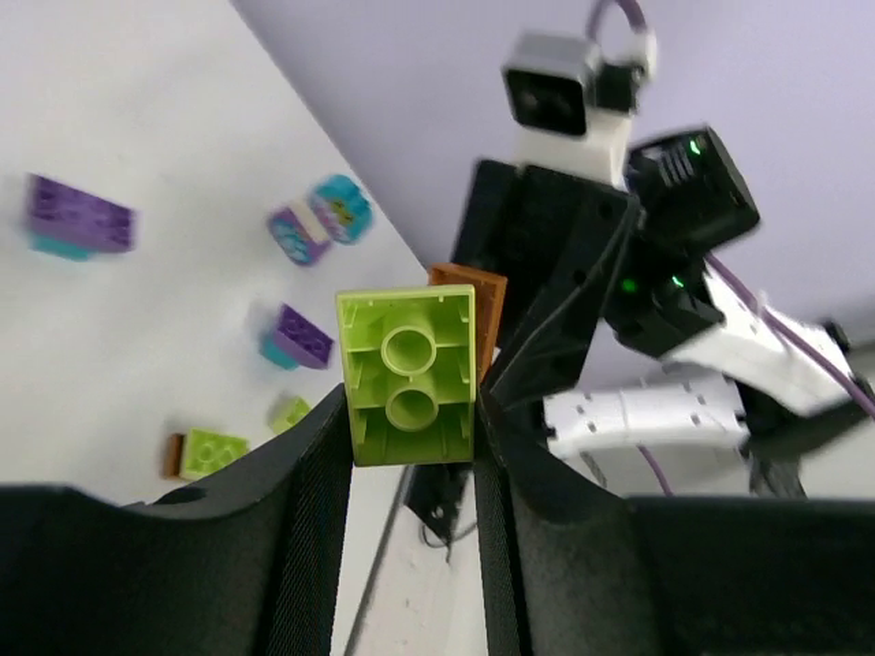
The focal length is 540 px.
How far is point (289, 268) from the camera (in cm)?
54.4
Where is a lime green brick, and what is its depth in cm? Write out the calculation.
Position in the image: (408, 347)
Endpoints: (344, 380), (475, 372)
Apparent size = sqrt((475 - 344)**2 + (380 - 372)**2) = 131 px
Actual size ~ 3.1 cm
Distance from the camera = focal length * actual size / apparent size = 540 * 3.1 / 131 = 12.8 cm
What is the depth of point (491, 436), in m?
0.10
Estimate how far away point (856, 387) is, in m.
0.44
